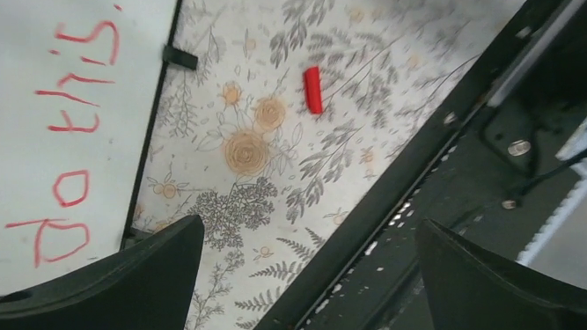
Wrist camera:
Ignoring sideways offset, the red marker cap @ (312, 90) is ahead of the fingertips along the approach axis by 0.192 m.
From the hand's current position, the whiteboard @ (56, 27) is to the left.
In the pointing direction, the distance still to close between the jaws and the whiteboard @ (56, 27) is 0.145 m.
